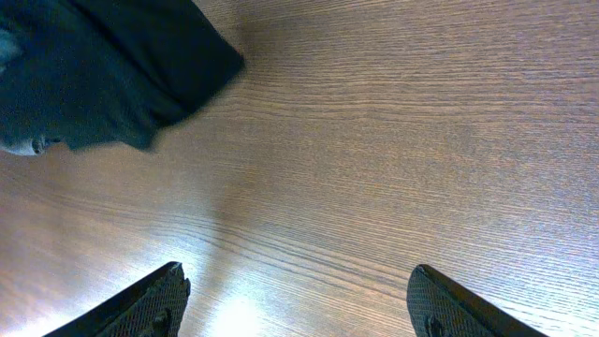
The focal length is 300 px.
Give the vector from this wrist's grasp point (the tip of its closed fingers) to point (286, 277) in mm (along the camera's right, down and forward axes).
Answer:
(-11, 88, 243)

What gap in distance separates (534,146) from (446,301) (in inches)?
8.66

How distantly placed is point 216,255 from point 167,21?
0.270 m

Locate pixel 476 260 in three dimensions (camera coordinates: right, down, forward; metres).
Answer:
(0.150, 0.078, 0.251)

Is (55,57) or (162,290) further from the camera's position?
(55,57)

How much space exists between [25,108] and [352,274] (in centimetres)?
30.2

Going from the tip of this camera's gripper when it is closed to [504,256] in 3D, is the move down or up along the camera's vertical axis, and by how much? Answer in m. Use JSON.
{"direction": "down", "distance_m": 0.036}

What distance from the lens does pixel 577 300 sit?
0.223 metres

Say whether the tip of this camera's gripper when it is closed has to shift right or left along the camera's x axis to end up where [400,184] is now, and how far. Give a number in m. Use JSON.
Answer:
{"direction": "right", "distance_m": 0.094}

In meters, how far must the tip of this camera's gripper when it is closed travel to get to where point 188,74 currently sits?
0.206

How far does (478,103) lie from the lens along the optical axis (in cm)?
24.5

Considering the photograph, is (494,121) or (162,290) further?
(494,121)

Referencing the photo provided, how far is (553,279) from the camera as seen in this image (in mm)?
229

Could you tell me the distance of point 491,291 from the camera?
248 millimetres

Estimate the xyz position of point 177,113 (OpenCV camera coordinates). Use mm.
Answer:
(-96, -43, 243)

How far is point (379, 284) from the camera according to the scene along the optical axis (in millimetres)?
290

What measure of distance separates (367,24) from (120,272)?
500 millimetres

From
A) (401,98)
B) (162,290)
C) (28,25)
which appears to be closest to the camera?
(162,290)

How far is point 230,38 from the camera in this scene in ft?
1.163

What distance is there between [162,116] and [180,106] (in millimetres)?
16

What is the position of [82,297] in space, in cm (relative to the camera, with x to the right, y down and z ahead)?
(-38.1, 23.1, 53.6)

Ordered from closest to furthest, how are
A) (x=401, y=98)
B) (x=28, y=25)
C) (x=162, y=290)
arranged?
1. (x=162, y=290)
2. (x=28, y=25)
3. (x=401, y=98)

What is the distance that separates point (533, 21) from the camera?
0.226 meters

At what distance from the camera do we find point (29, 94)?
21.0cm

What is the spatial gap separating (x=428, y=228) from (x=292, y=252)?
142 mm

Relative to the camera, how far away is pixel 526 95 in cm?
23.0

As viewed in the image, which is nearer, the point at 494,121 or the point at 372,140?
the point at 494,121
